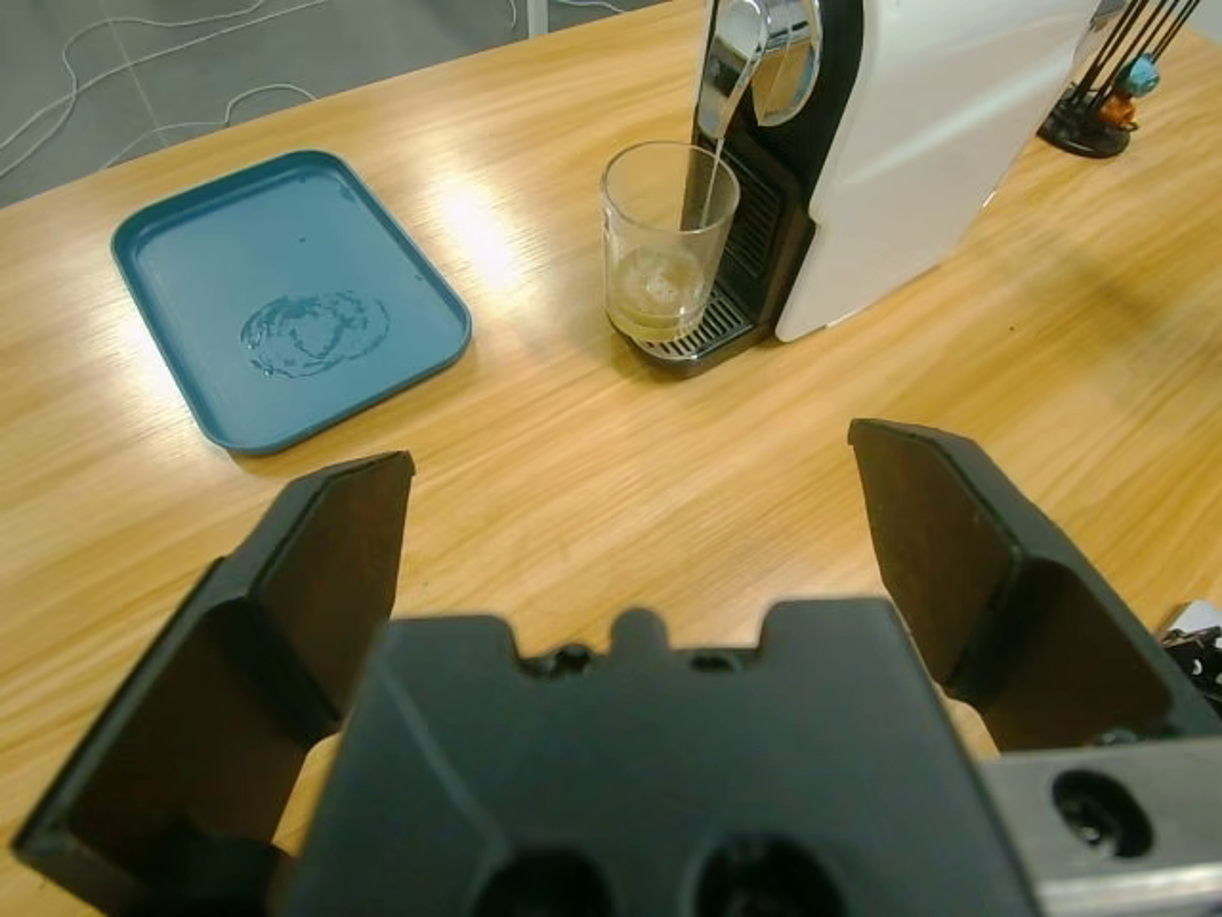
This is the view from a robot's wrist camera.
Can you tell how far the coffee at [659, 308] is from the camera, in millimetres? Around 334 millimetres.
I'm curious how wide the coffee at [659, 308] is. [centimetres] That'd be about 5.8 centimetres.
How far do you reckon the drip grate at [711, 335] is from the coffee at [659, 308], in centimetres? roughly 4.7 centimetres
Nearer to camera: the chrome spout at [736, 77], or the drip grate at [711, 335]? The chrome spout is in front.
